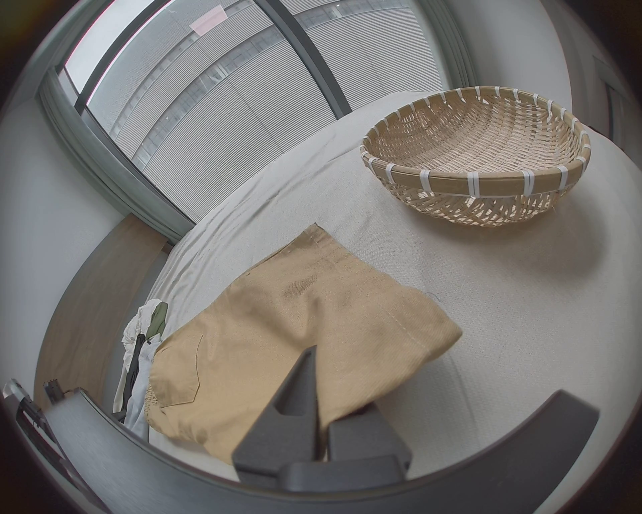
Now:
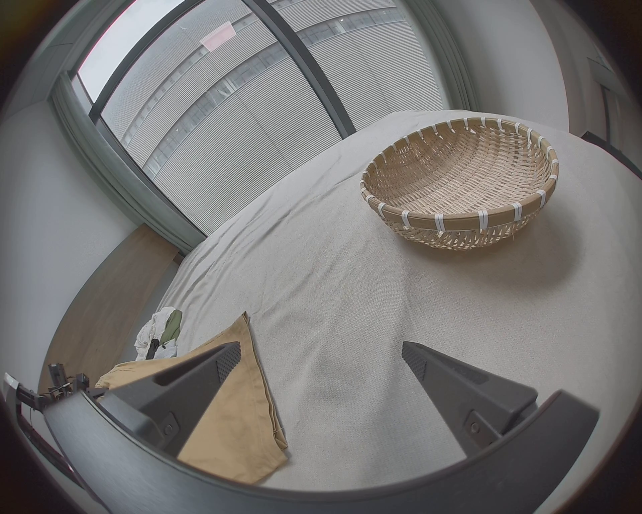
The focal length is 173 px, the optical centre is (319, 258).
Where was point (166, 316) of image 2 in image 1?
[152, 309]
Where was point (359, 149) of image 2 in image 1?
[356, 126]
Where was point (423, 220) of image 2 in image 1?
[450, 180]
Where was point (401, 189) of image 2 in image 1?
[407, 160]
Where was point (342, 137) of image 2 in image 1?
[337, 117]
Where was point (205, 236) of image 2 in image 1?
[194, 224]
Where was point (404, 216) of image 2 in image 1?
[424, 176]
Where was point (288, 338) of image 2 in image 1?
hidden
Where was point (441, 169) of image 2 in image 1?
[450, 141]
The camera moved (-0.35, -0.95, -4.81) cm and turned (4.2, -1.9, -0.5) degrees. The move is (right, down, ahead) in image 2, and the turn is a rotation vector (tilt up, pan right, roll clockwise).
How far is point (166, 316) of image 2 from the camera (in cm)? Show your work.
Match in image 1: (152, 309)
Lens distortion: too large to triangulate
Estimated depth ≈ 51.6 cm
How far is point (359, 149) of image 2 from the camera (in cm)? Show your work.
Match in image 1: (356, 126)
Lens distortion: too large to triangulate
Estimated depth ≈ 61.5 cm
